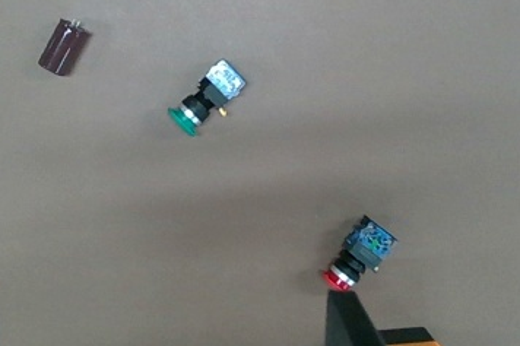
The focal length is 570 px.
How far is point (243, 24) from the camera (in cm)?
57.3
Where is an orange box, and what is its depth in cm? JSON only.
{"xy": [415, 343], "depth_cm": 56.3}
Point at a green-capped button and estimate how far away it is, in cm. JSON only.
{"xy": [205, 100], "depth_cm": 55.8}
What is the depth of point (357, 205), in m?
0.58
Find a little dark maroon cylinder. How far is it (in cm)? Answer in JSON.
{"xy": [63, 47], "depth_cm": 55.6}
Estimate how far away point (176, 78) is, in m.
0.58
